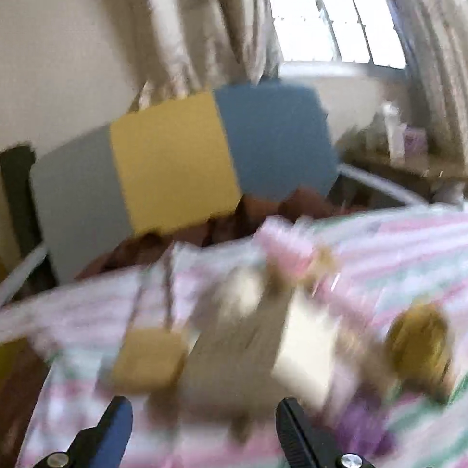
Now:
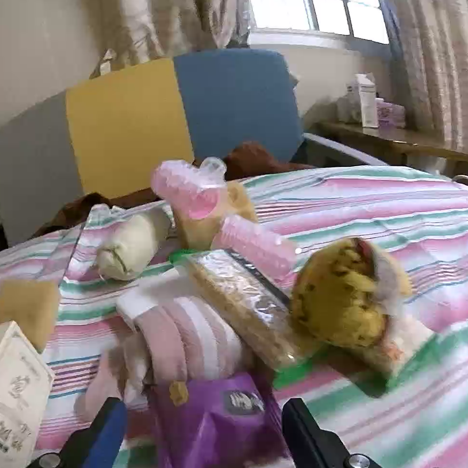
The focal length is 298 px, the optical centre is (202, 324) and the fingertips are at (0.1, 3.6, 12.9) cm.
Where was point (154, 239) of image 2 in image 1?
[256, 292]
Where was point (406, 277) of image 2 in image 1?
[454, 319]
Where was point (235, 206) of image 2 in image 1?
[323, 262]
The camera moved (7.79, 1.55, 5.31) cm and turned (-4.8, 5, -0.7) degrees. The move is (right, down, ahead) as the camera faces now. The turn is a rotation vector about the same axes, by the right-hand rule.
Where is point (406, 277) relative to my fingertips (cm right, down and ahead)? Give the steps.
Match in image 1: (454, 319)
Lens distortion: too large to triangulate
Estimated depth: about 13.7 cm
Right of the camera: about 11.5 cm
Down from the camera: about -2.6 cm
From the fingertips = (right, down, depth) - fingertips = (11.5, -2.6, 13.7) - (0.1, 3.6, 12.9) = (11.4, -6.2, 0.8) cm
If I closed now, would that point be between the fingertips? no
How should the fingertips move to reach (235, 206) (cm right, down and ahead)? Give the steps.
Match in image 1: (323, 262)
Lens distortion: too large to triangulate
Estimated depth: about 25.3 cm
Right of the camera: about 3.0 cm
Down from the camera: about -10.7 cm
From the fingertips = (right, down, depth) - fingertips = (3.0, -10.7, 25.3) - (0.1, 3.6, 12.9) = (2.9, -14.3, 12.4) cm
If I closed now, would that point be between the fingertips? no
